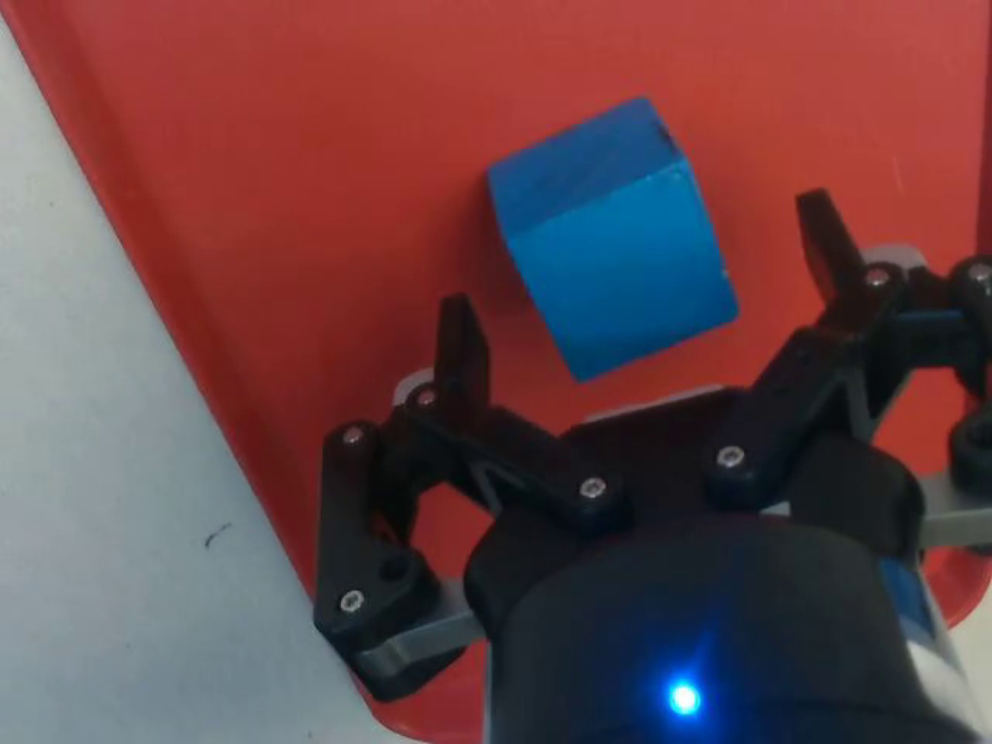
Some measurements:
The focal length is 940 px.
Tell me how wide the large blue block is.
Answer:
47mm wide.
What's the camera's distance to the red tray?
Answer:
I'd estimate 264mm.
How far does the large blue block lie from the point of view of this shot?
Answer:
Roughly 228mm from the viewpoint.
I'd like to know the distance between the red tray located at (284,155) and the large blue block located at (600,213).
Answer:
About 94mm apart.
